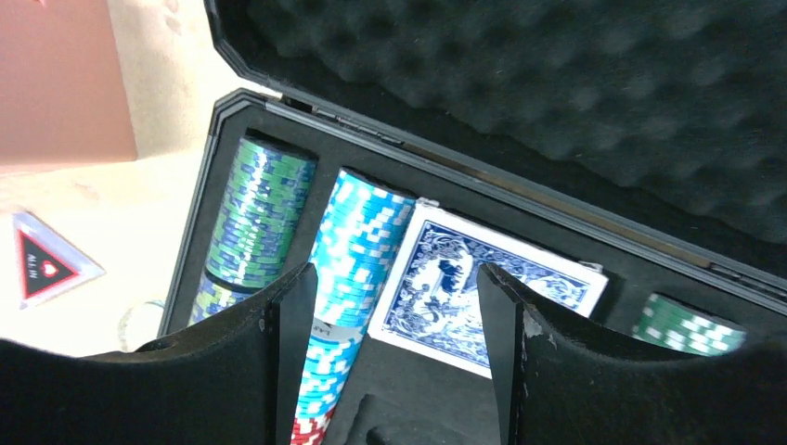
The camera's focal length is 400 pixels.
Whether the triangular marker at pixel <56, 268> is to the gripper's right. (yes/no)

no

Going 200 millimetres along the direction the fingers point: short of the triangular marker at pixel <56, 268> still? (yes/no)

no

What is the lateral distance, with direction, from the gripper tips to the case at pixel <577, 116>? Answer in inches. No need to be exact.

Roughly 3 inches to the right.

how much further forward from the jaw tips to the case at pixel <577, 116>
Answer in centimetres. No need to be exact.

That'd be 6 centimetres.

